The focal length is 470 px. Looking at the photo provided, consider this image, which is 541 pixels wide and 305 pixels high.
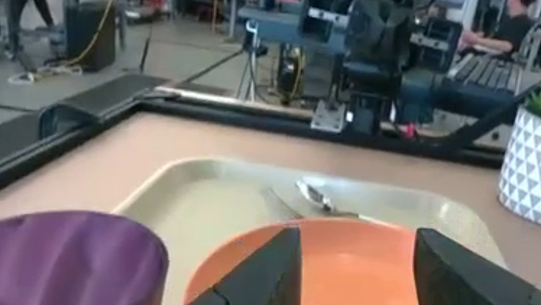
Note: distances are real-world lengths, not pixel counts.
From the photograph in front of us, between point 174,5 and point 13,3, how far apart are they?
202.6 centimetres

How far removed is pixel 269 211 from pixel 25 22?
6.002 meters

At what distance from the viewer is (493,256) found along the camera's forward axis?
438 mm

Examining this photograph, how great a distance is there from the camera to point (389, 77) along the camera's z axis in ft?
2.350

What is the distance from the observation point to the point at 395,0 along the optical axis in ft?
1.815

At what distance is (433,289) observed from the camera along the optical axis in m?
0.087

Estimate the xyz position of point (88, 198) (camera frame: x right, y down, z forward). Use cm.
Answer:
(-18.6, 4.8, 50.2)

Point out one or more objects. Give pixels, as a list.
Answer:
- cup (38,281)

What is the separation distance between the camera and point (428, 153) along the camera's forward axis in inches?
29.81

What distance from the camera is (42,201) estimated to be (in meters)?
0.486

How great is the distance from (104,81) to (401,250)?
4.546 metres

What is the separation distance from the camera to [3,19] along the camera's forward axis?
5235 mm

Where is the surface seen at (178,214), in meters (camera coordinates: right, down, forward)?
(-0.089, 0.061, 0.469)

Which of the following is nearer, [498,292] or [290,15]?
[498,292]

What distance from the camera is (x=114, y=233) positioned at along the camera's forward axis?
0.686 ft

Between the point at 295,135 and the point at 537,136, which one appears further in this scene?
the point at 295,135

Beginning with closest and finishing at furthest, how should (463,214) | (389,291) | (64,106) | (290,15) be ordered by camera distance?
(389,291), (463,214), (64,106), (290,15)

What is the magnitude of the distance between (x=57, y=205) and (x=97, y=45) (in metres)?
5.057
